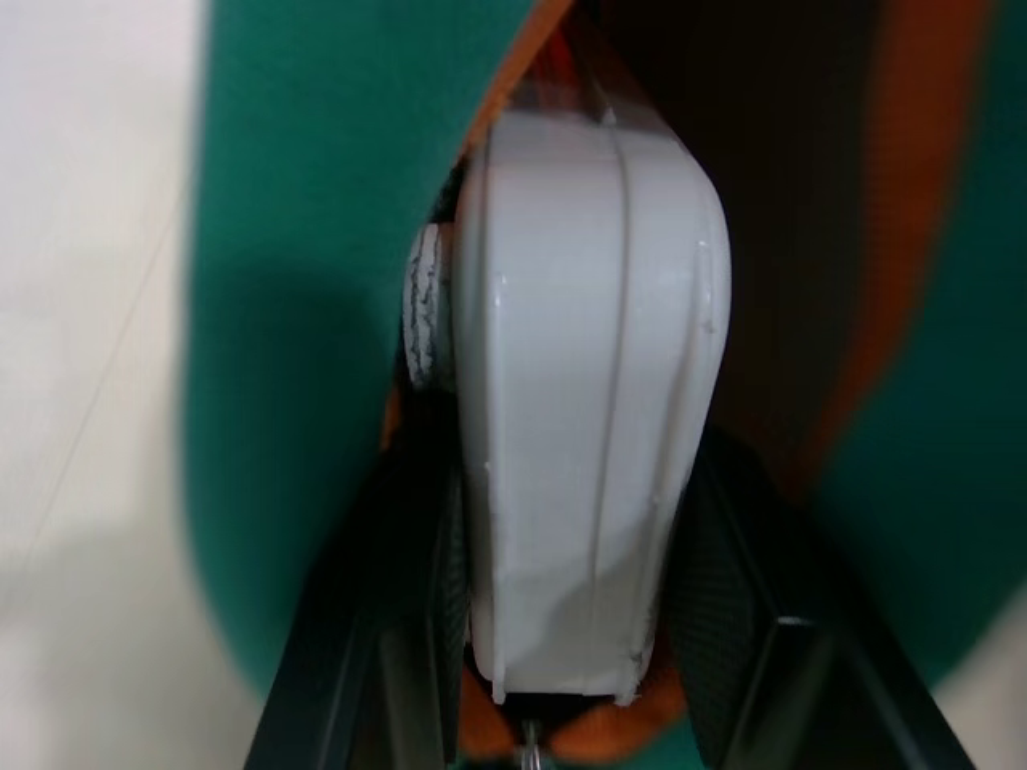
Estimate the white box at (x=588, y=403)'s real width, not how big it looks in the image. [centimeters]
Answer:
I'd estimate 2.7 centimeters.
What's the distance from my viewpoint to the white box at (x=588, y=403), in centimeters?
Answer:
6.5 centimeters from the camera.
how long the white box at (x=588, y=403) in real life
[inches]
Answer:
About 3.2 inches, I think.
